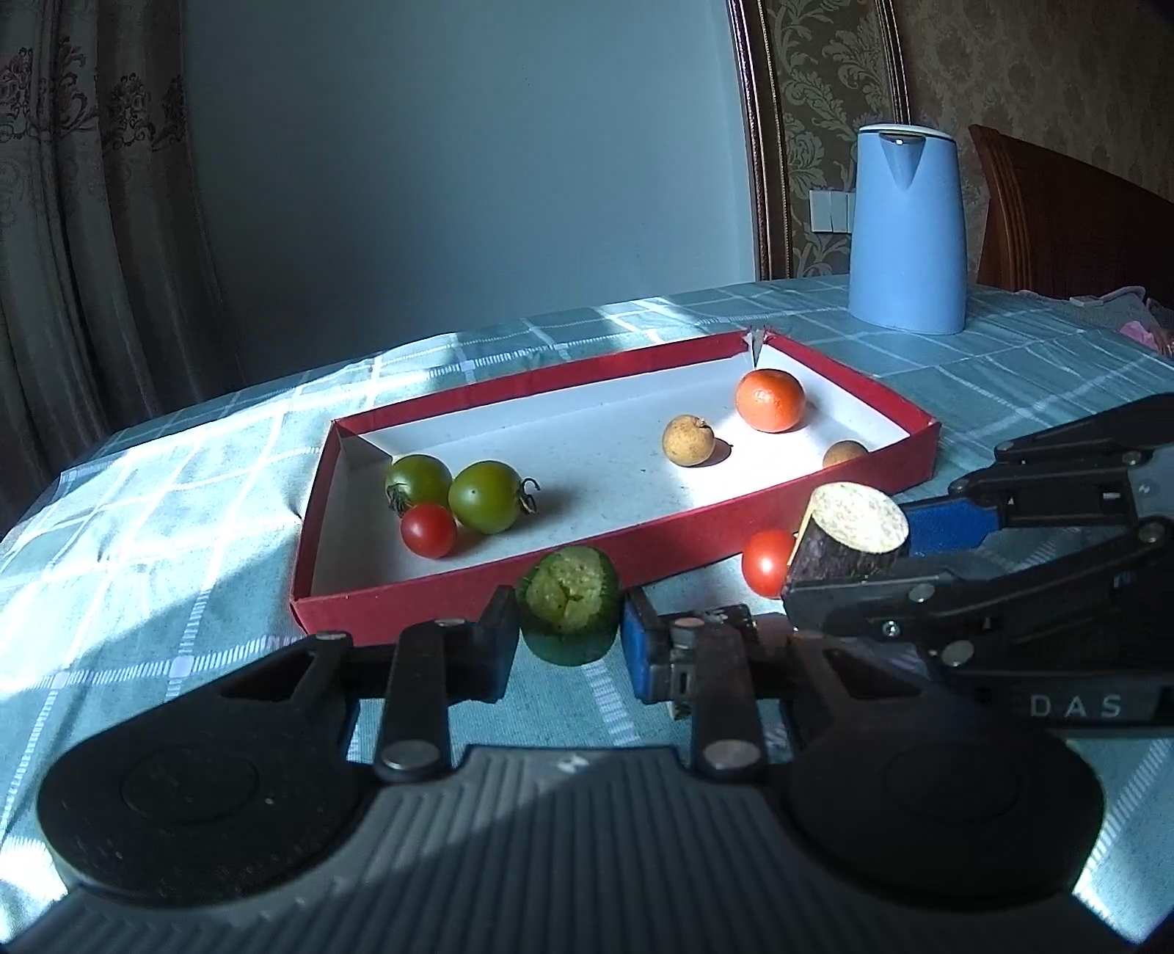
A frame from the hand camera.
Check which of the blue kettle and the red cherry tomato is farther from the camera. The blue kettle
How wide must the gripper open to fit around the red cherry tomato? About 2.7 cm
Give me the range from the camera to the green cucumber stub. About 14.3 cm
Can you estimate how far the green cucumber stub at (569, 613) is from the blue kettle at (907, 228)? About 55.6 cm
